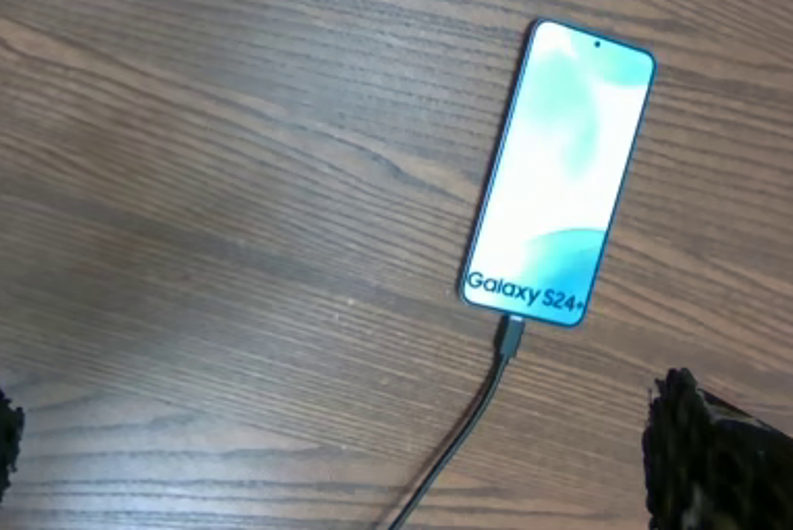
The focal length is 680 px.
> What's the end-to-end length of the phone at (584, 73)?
15.7 centimeters
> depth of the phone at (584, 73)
36.1 centimeters
